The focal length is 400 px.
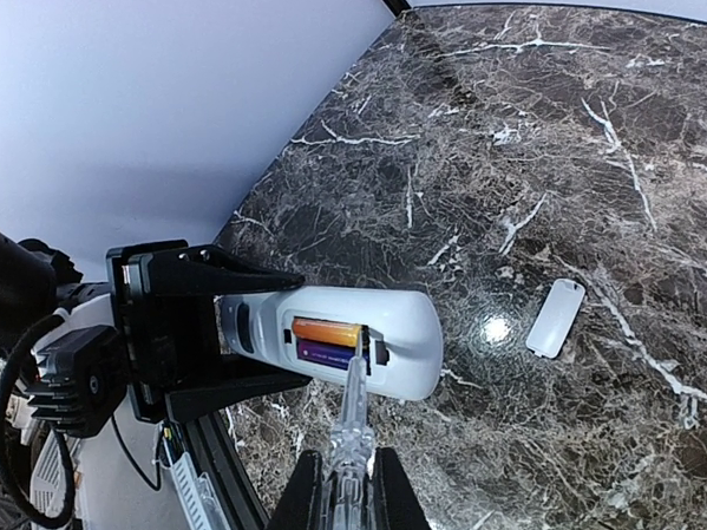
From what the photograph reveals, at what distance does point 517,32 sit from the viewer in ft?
1.482

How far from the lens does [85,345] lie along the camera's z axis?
13.0 cm

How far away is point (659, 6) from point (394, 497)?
0.569m

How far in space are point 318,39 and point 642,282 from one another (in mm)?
675

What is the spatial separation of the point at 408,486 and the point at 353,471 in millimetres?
13

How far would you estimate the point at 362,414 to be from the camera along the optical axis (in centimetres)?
11.0

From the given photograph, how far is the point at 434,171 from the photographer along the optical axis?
0.433 meters

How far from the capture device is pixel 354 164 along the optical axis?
1.742ft

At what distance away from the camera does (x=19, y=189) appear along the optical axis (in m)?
0.502

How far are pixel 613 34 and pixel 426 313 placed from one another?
44.0cm

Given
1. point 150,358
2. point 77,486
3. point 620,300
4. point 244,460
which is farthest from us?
point 77,486

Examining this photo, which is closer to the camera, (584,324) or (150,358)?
(150,358)

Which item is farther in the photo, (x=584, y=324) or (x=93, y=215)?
(x=93, y=215)

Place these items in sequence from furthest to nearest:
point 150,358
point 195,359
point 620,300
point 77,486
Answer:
point 77,486 → point 620,300 → point 195,359 → point 150,358

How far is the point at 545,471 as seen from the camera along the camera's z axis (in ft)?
0.766

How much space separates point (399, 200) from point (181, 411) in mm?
327

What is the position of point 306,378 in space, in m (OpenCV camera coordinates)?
(-0.024, 0.058, 0.202)

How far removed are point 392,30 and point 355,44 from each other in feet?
0.296

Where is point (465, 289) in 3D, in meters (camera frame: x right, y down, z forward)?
(0.098, 0.022, 0.344)

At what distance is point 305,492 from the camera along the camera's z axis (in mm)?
72

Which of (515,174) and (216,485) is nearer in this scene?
(515,174)

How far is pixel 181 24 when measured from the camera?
21.40 inches

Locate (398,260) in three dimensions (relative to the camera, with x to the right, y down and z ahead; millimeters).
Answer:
(45, -5, 407)
